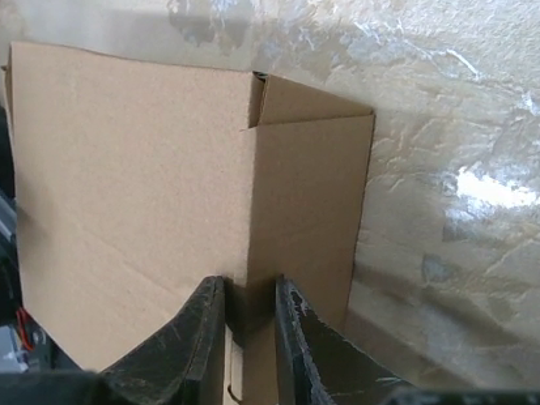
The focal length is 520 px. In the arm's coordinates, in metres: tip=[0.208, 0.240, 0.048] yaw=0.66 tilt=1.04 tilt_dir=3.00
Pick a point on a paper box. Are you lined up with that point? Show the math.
Paper box: at (166, 177)
Spot straight below the gripper: (321, 268)
Gap right in the image ≈ -0.027 m
Gap up in the image ≈ 0.030 m
Image right, in the arm's axes = (cos(yaw), sin(yaw)) = (cos(0.66), sin(0.66)) = (0.790, 0.613)
Image up, in the arm's axes = (-sin(yaw), cos(yaw)) = (-0.613, 0.790)
Move = gap right × image right + gap up × image up = -0.027 × (0.790, 0.613) + 0.030 × (-0.613, 0.790) = (-0.040, 0.007) m
New position = tip + move = (0.208, 0.240) + (-0.040, 0.007) = (0.168, 0.247) m
Distance to move = √((-0.040)² + 0.007²) = 0.041 m
Lined up (within 0.02 m)? 0.041 ≥ 0.02, so no
